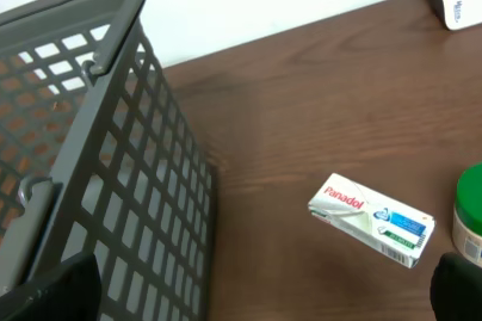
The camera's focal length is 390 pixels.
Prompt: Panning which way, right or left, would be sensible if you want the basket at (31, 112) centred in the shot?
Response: Left.

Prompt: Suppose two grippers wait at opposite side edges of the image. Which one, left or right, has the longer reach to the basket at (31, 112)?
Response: Right.

